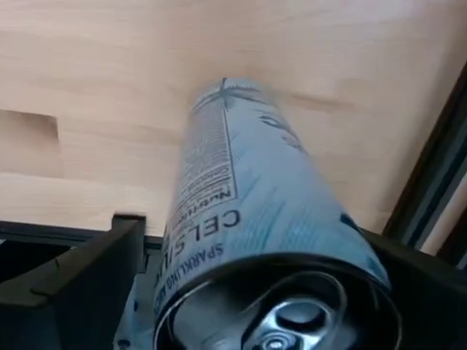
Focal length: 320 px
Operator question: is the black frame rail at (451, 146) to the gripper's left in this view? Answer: Nope
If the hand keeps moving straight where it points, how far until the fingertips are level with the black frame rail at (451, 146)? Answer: 4.3 inches along the approach axis.
